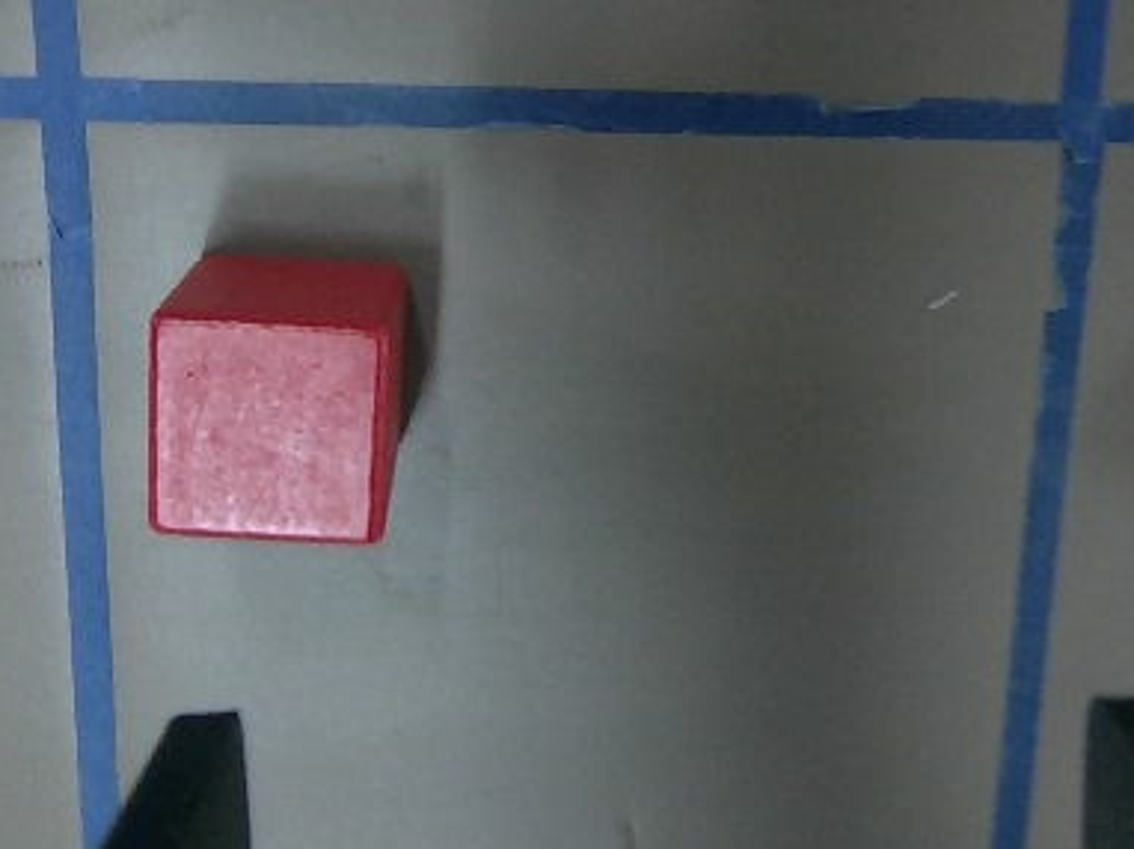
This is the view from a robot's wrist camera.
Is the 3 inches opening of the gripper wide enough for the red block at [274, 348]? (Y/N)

Y

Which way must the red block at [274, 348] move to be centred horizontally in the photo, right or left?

Right

